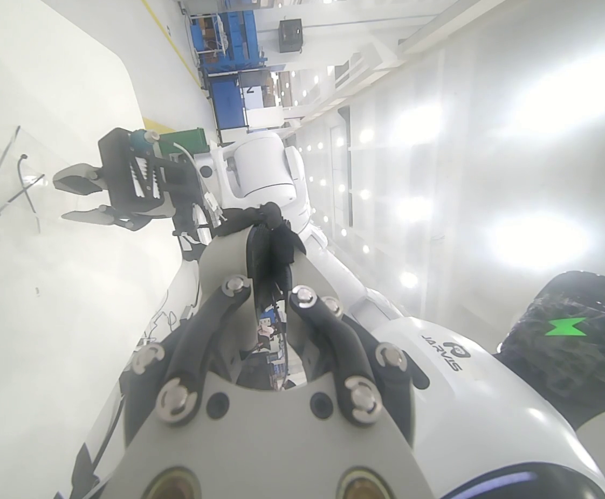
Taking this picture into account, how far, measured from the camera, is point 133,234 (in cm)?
49.1

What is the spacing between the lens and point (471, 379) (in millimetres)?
380

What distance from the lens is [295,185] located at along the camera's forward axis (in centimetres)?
34.2

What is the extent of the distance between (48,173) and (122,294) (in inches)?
9.28

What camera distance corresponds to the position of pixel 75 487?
0.288 metres

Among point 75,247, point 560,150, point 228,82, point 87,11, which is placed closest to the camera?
point 75,247

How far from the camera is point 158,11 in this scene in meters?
2.639

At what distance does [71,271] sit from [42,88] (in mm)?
271

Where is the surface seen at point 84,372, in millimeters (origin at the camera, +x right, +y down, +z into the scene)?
(-313, 175, 321)

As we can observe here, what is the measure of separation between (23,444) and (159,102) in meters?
3.178

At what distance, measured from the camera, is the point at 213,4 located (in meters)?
3.603

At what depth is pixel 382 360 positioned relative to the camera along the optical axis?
7.9 centimetres

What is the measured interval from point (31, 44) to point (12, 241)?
289 mm

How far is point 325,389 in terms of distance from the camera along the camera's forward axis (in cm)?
7.0

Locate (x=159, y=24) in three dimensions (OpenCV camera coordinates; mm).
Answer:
(-1817, -2860, 2674)

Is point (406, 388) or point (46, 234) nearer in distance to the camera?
point (406, 388)

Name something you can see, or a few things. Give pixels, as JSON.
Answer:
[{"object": "bright hall", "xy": [235, 32]}]

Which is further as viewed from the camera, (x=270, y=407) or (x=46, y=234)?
(x=46, y=234)
